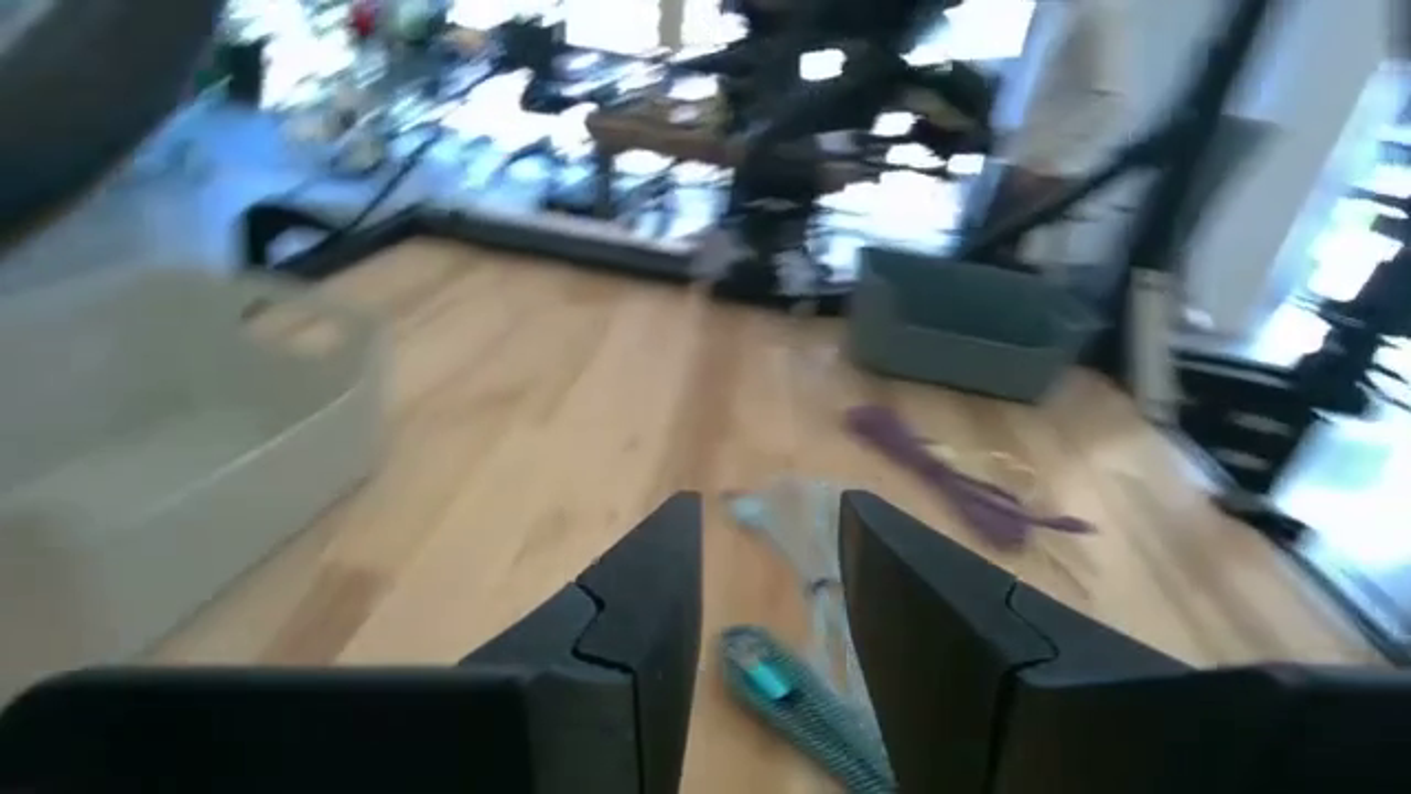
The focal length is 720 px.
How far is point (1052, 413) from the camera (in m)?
0.61
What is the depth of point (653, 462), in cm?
43.2
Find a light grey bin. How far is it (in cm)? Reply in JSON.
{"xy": [966, 340], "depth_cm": 58.7}
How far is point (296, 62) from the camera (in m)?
4.29
